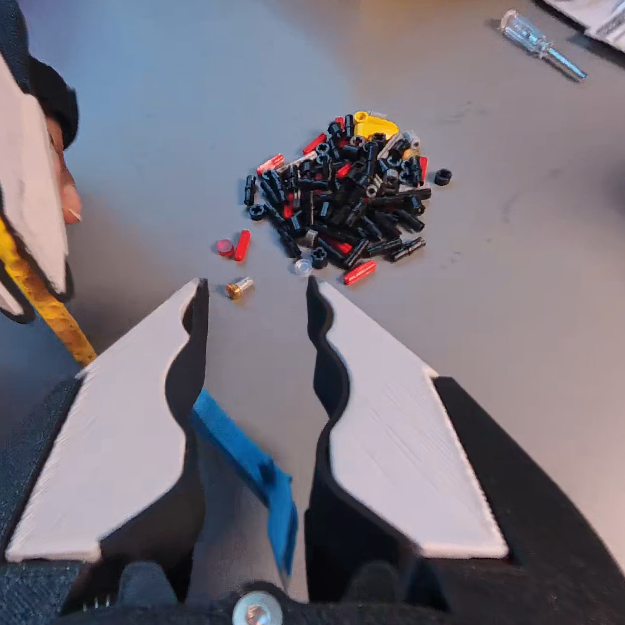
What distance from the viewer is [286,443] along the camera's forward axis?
17.6cm

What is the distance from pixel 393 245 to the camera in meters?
0.208

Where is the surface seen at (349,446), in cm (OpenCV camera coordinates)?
(0.6, 2.4, 7.9)

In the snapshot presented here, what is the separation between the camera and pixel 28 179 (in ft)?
0.430

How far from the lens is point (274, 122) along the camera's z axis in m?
0.255

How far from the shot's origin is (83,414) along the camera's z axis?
0.259ft

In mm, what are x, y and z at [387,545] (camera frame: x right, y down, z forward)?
(10, 34, 66)

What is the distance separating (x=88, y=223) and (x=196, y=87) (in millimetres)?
109

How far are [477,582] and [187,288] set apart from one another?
0.093m

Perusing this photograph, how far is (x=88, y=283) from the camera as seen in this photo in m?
0.213

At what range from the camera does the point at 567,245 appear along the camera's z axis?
21.1 centimetres

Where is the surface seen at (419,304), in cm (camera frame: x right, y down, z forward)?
(4.4, -0.3, 20.1)

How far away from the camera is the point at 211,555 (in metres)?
0.158

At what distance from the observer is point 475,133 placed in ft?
0.796
